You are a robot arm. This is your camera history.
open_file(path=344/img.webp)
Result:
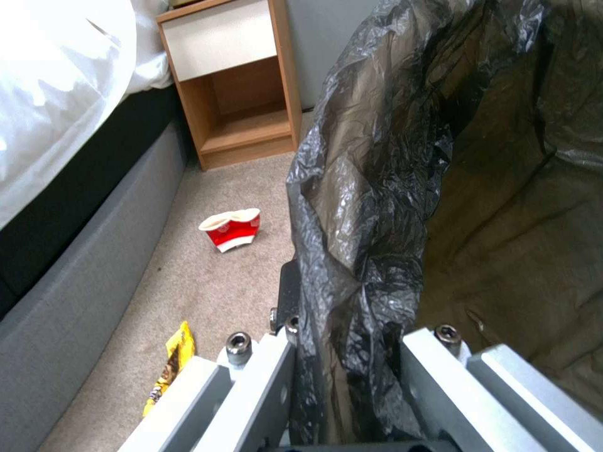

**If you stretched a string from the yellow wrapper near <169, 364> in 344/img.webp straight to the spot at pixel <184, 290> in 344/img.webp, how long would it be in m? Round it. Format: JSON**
{"answer_m": 0.17}

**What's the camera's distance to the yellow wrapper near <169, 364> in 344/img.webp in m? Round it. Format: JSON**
{"answer_m": 0.58}

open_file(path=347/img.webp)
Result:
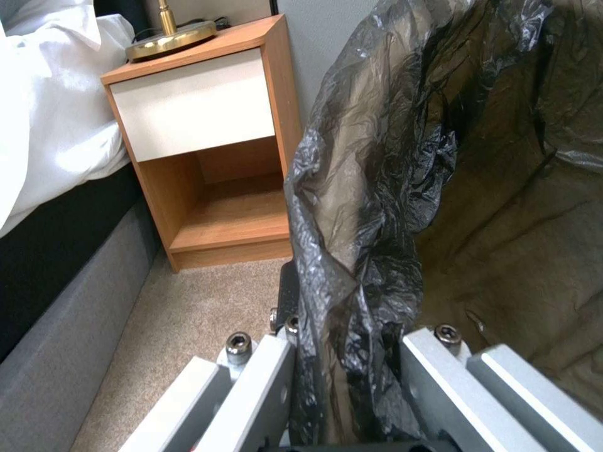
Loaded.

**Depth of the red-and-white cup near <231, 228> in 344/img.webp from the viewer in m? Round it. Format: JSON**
{"answer_m": 0.76}

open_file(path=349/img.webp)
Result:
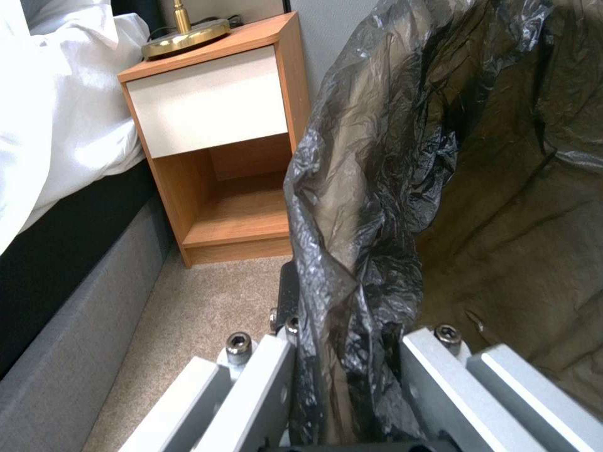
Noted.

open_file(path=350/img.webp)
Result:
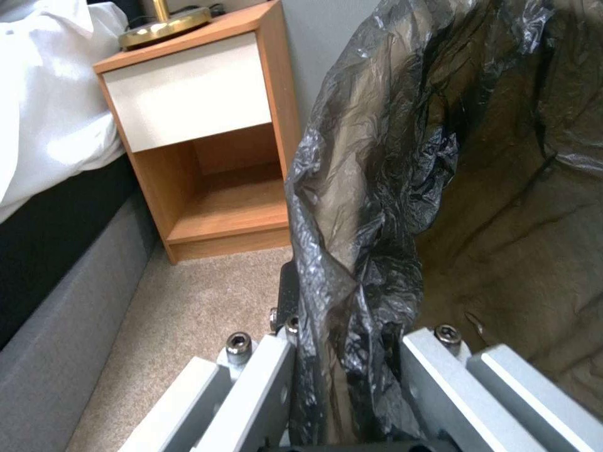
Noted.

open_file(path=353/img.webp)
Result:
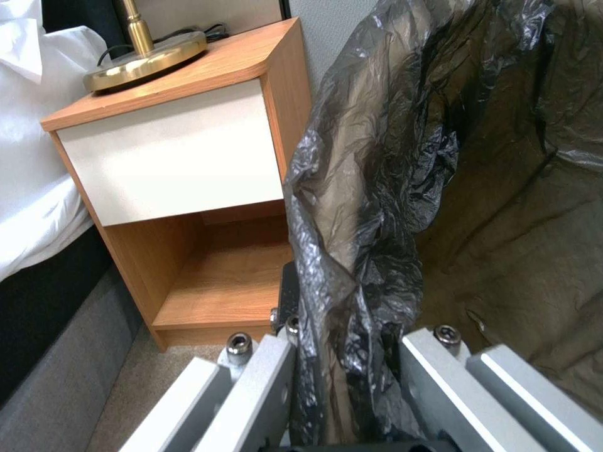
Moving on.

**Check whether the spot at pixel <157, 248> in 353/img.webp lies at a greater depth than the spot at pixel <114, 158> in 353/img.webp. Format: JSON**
{"answer": true}

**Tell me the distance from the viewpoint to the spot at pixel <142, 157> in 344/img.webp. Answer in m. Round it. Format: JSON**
{"answer_m": 0.90}

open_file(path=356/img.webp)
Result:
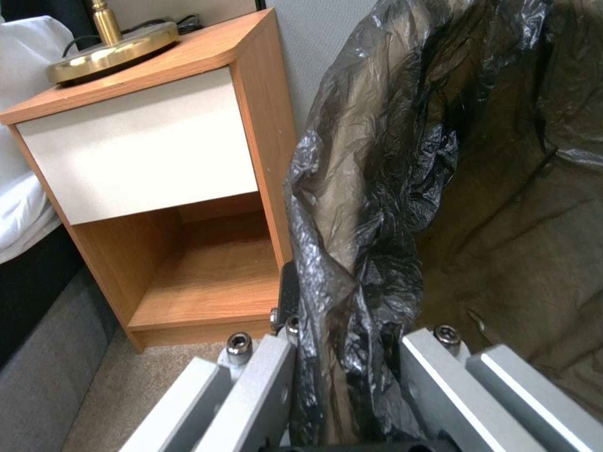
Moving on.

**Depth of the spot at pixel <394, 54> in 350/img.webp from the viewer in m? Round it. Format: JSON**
{"answer_m": 0.13}

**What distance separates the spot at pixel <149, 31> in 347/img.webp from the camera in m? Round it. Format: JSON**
{"answer_m": 0.84}

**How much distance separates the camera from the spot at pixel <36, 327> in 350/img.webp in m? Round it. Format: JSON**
{"answer_m": 0.53}

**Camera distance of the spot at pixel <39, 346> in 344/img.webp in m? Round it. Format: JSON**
{"answer_m": 0.55}

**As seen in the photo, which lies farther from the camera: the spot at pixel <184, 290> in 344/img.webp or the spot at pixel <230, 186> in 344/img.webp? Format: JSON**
{"answer": "spot at pixel <230, 186> in 344/img.webp"}

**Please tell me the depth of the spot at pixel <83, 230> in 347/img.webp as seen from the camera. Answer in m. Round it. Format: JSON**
{"answer_m": 0.63}

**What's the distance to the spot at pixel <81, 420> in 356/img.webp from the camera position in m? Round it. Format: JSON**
{"answer_m": 0.57}

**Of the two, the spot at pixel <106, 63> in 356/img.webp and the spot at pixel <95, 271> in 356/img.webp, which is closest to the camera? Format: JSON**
{"answer": "spot at pixel <106, 63> in 356/img.webp"}

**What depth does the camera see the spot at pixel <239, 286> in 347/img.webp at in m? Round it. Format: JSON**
{"answer_m": 0.76}

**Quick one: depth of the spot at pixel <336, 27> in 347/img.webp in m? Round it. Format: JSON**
{"answer_m": 0.82}

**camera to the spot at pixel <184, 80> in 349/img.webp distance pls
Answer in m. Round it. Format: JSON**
{"answer_m": 0.63}

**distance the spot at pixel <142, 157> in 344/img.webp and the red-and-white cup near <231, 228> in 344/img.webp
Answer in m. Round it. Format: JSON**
{"answer_m": 0.36}

